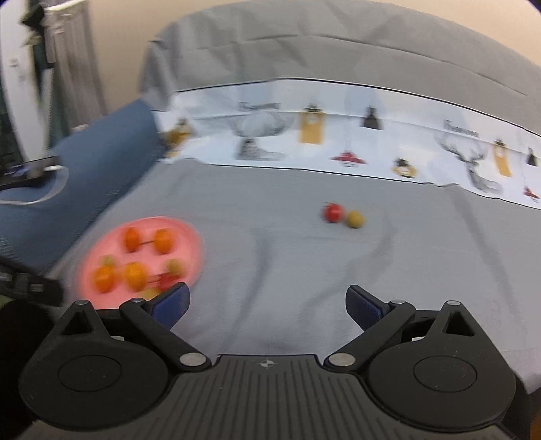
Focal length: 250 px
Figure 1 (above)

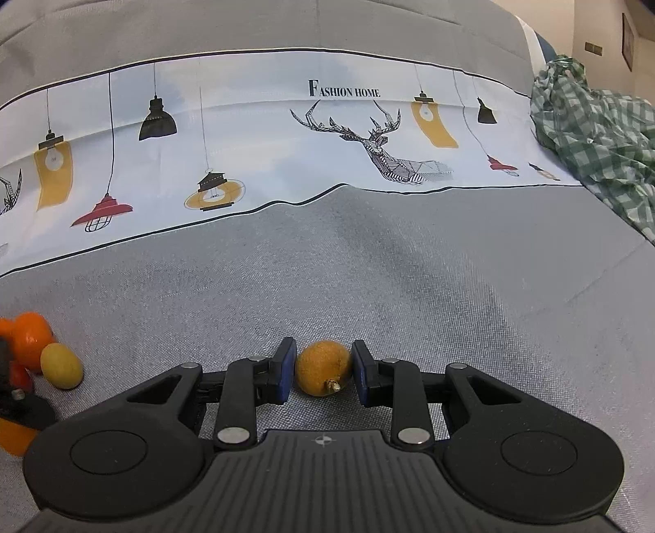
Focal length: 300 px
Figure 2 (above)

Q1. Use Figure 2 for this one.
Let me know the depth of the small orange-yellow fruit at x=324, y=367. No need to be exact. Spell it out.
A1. twelve centimetres

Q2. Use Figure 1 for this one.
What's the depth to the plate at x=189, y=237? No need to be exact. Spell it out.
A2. thirty-seven centimetres

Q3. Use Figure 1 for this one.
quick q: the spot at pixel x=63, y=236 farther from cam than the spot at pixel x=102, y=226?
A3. no

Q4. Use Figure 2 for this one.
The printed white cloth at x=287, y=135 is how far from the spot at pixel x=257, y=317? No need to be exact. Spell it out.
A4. thirty-two centimetres

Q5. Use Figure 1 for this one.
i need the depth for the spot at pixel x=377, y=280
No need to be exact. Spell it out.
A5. thirty-one centimetres

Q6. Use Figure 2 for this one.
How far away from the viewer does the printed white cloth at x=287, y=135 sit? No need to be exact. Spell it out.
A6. forty centimetres

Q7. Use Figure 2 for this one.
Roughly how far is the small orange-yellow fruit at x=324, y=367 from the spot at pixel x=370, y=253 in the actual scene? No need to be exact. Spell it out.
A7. thirteen centimetres

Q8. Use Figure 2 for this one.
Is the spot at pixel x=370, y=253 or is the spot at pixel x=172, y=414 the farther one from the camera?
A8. the spot at pixel x=370, y=253

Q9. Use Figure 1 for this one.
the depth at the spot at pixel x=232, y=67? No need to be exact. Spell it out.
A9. sixty centimetres

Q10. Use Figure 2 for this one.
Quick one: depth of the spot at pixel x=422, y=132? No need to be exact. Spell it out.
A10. forty-seven centimetres

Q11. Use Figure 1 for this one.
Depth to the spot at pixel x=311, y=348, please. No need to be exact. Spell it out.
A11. twenty-five centimetres

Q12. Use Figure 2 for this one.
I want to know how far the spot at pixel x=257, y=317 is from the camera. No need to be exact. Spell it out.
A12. eighteen centimetres

